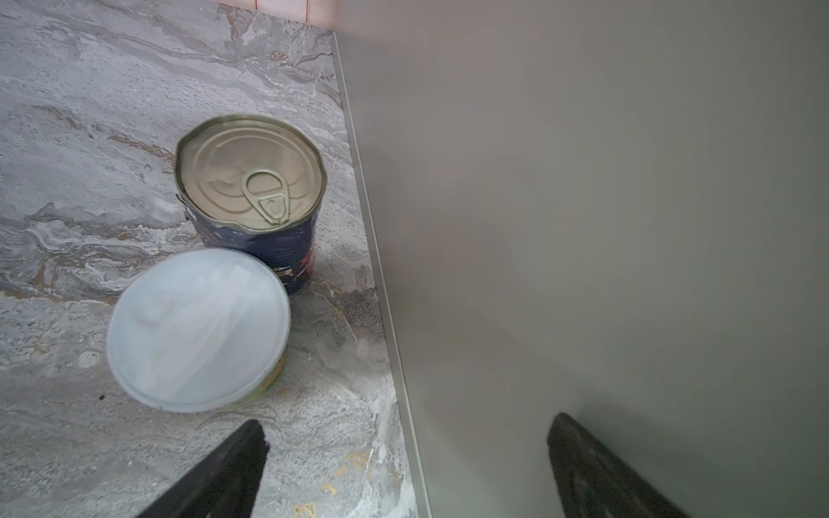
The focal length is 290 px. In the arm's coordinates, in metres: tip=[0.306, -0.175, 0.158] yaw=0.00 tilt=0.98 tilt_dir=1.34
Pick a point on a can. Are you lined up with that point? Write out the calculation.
Can: at (251, 178)
Going straight down, the gripper lands at: (339, 433)
Gap right in the picture ≈ -0.073 m
Gap up in the picture ≈ 0.115 m
Picture right, in the arm's axes = (cos(yaw), sin(yaw)) = (cos(0.00), sin(0.00)) = (1.000, 0.000)
Picture up, in the arm's axes = (-sin(yaw), cos(yaw)) = (0.000, 1.000)
Move = gap right * picture right + gap up * picture up = -0.073 * (1.000, 0.000) + 0.115 * (0.000, 1.000) = (-0.073, 0.115) m
Target = tip + move = (0.306, -0.175) + (-0.073, 0.115) = (0.233, -0.060) m
Distance to move = sqrt((-0.073)^2 + 0.115^2) = 0.136 m
Lined up (within 0.02 m)? 0.136 >= 0.02, so no
